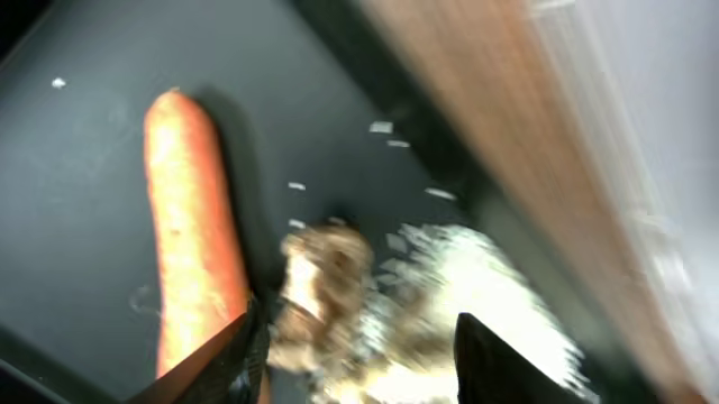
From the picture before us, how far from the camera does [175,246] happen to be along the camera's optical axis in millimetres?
104

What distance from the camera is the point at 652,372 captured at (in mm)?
164

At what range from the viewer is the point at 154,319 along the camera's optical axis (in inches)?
5.28

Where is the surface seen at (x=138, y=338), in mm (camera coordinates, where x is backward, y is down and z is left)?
(-136, 51, 83)

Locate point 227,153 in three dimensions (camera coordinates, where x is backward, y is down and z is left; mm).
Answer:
(-118, -16, 43)

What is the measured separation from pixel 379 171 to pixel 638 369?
15.3 cm

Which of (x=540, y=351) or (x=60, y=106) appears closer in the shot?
(x=60, y=106)

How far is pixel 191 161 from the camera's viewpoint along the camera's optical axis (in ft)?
0.34

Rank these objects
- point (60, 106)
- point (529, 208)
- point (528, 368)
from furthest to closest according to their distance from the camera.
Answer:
point (529, 208)
point (60, 106)
point (528, 368)

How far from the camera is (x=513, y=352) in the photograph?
7.0 cm

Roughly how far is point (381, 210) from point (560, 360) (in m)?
0.10

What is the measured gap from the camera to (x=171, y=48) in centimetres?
10.7

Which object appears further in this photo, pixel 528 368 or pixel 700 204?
pixel 700 204

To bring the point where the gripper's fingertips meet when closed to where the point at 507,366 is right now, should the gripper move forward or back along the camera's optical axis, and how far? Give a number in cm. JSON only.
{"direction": "back", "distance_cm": 3.0}

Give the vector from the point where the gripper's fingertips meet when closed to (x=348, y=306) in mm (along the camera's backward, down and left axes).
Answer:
(-31, 2, 3)

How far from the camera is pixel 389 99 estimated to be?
4.61 inches

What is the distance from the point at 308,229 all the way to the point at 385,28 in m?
0.07

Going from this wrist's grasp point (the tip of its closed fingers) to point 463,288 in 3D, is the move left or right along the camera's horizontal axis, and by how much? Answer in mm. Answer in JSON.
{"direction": "right", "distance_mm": 39}

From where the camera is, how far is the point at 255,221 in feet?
0.41

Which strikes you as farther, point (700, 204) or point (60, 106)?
point (700, 204)

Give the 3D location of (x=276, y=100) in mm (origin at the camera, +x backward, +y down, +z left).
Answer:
(-114, -32, 26)

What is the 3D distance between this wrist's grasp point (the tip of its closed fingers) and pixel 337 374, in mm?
55

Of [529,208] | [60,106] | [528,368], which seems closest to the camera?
[528,368]

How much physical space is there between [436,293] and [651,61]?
4.17 inches

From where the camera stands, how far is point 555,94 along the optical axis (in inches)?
4.81

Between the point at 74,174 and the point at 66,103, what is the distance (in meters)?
0.02

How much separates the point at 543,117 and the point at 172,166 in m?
0.12
